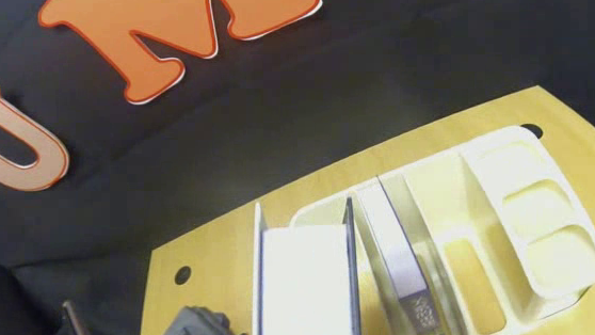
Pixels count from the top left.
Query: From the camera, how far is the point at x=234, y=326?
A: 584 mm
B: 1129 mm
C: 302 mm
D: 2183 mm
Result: A
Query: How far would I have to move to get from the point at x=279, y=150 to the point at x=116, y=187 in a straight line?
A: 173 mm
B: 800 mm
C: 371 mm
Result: C
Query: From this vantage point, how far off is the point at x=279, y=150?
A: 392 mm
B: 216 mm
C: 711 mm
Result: C
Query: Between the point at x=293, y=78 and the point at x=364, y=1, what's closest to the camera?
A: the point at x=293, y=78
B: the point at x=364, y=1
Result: B
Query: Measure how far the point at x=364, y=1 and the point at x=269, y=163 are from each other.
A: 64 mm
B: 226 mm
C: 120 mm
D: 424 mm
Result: D
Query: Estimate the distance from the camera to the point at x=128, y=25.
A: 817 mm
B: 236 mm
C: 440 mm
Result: C
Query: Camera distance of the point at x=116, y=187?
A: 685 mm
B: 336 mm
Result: A
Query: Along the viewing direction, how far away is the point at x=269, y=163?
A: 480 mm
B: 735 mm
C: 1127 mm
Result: B
